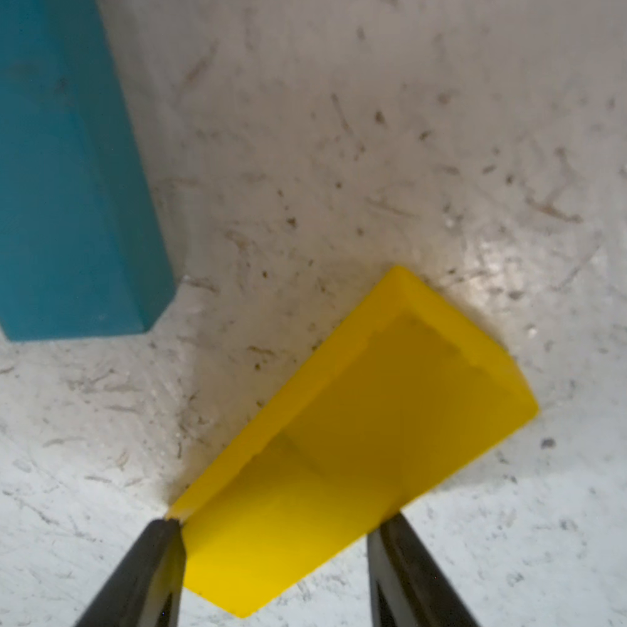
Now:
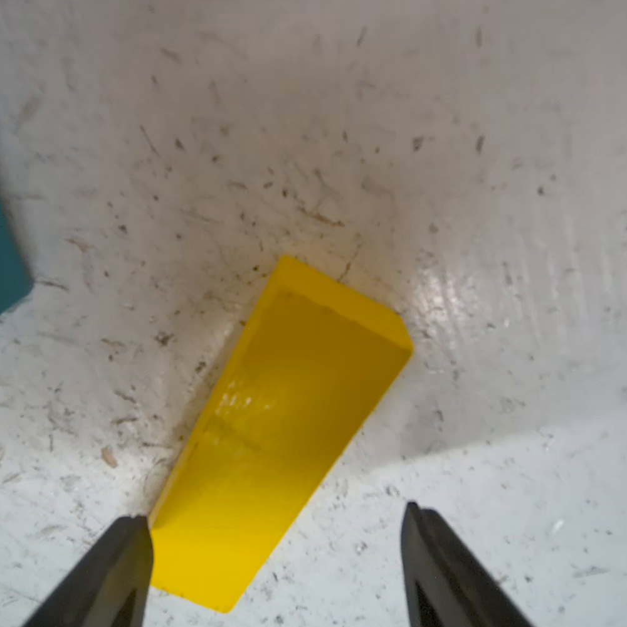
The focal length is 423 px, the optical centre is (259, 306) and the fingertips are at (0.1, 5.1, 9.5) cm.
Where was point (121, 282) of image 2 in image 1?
[281, 284]
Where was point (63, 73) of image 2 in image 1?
[242, 28]
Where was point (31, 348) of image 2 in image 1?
[168, 353]
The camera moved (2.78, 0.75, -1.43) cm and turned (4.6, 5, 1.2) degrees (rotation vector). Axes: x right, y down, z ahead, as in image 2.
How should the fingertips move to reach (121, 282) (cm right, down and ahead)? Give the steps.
Same point in image 1: (281, 284)
Lens distortion: small
With the camera's turn undone = (281, 284) rotated by (-4.6, -5, -1.2) degrees = (244, 318)
Parallax in x = 244 − 121 = 123 px
Pixels from centre = 244 − 259 = -15 px
Depth = (focal length × move right − pixels from centre × move ahead) / parallax = (423 × 2.78 − (-15) × (-1.43)) / 123 = (1175.94 − 21.45) / 123 = 1154.49 / 123 = 9.4 cm
Right of the camera = (x − centre x) × depth / focal length = (121 − 259) × 9.4 / 423 = -3.1 cm
Down from the camera = (y − centre y) × depth / focal length = (282 − 306) × 9.4 / 423 = -0.5 cm
From the fingertips = (right, down, depth) − fingertips = (-3.1, -0.5, 9.4) − (0.1, 5.1, 9.5) = (-3.2, -5.6, -0.1) cm
Would the fingertips close on that exact spot? no
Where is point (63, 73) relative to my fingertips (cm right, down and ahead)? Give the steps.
Same point in image 1: (242, 28)
Lens distortion: small
With the camera's turn undone = (242, 28) rotated by (-4.6, -5, -1.2) degrees = (201, 73)
Parallax in x = 201 − 63 = 138 px
Pixels from centre = 201 − 259 = -58 px
Depth = (focal length × move right − pixels from centre × move ahead) / parallax = (423 × 2.78 − (-58) × (-1.43)) / 138 = (1175.94 − 82.94) / 138 = 1093 / 138 = 7.9 cm
Right of the camera ≈ -3.7 cm
Down from the camera ≈ -4.1 cm
From the fingertips = (right, down, depth) − fingertips = (-3.7, -4.1, 7.9) − (0.1, 5.1, 9.5) = (-3.8, -9.2, -1.6) cm
Would the fingertips close on that exact spot? no
